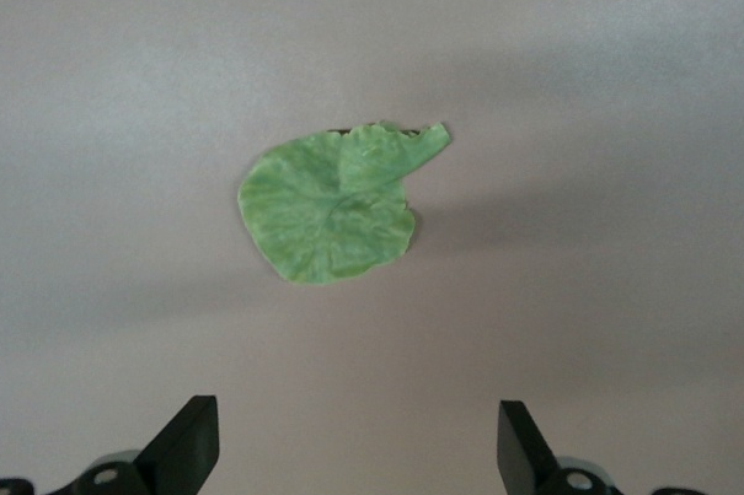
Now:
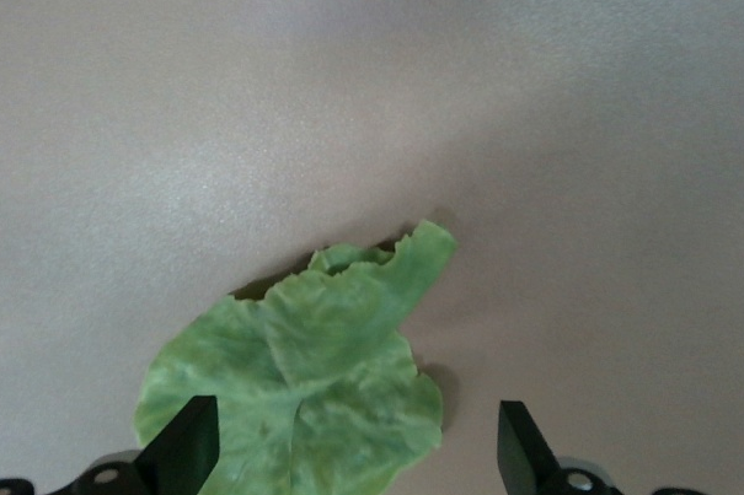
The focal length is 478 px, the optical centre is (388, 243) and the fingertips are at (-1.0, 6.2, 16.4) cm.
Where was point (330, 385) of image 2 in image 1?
[354, 201]
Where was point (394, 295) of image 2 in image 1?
[411, 156]
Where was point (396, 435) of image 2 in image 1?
[380, 244]
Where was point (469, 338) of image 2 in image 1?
[437, 199]
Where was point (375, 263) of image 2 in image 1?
[407, 135]
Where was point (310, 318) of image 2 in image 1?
[367, 151]
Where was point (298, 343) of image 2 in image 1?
[354, 165]
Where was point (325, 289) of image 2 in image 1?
[380, 138]
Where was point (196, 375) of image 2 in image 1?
[287, 169]
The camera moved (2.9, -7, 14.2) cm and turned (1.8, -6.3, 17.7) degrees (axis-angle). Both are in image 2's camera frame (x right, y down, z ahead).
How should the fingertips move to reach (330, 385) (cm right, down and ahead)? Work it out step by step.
In image 1: (354, 201)
Lens distortion: small
Corrected for the turn = (354, 201) rotated by (-1.8, 6.3, -17.7) degrees = (397, 220)
Shift in y = 220 - 385 = -165 px
Pixels from centre = 220 - 243 = -23 px
Depth = (focal length * move down - pixels from centre * move ahead) / shift = (478 * (-7) - (-23) * 14.2) / (-165) = (-3346 - (-326.6)) / (-165) = -3019.4 / (-165) = 18.3 cm
Right of the camera = (x - centre x) * depth / focal length = (330 - 388) * 18.3 / 478 = -2.2 cm
Down from the camera = (y - centre y) * depth / focal length = (385 - 243) * 18.3 / 478 = 5.4 cm
Offset = (right, down, depth) - fingertips = (-2.2, 5.4, 18.3) - (-1.0, 6.2, 16.4) = (-1.2, -0.8, 1.9) cm
If I closed now, would that point be between the fingertips? no
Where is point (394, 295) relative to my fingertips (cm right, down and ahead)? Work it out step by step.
In image 1: (411, 156)
Lens distortion: small
Corrected for the turn = (411, 156) rotated by (-1.8, 6.3, -17.7) degrees = (438, 160)
Shift in y = 160 - 295 = -135 px
Pixels from centre = 160 - 243 = -83 px
Depth = (focal length * move down - pixels from centre * move ahead) / shift = (478 * (-7) - (-83) * 14.2) / (-135) = (-3346 - (-1178.6)) / (-135) = -2167.4 / (-135) = 16.1 cm
Right of the camera = (x - centre x) * depth / focal length = (394 - 388) * 16.1 / 478 = 0.2 cm
Down from the camera = (y - centre y) * depth / focal length = (295 - 243) * 16.1 / 478 = 1.8 cm
Offset = (right, down, depth) - fingertips = (0.2, 1.8, 16.1) - (-1.0, 6.2, 16.4) = (1.2, -4.4, -0.3) cm
If I closed now, would that point be between the fingertips? no
